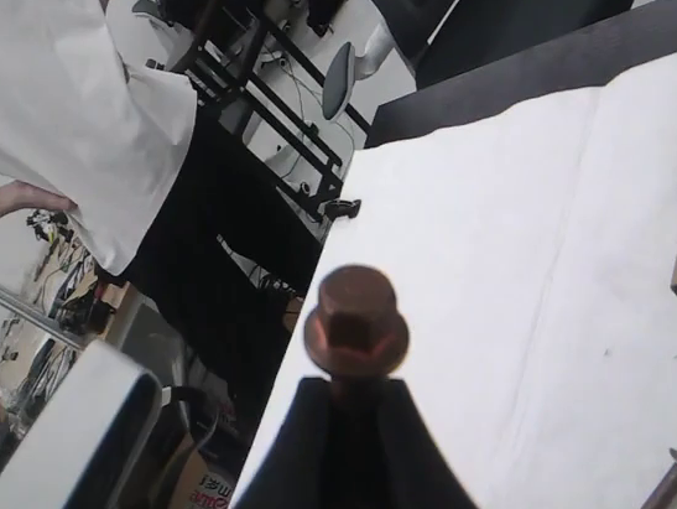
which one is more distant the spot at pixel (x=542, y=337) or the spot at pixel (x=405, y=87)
the spot at pixel (x=405, y=87)
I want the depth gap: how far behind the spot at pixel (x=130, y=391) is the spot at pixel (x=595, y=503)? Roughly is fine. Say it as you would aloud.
one hundred seventy millimetres
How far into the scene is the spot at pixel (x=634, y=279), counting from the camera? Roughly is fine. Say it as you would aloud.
three hundred ninety-nine millimetres
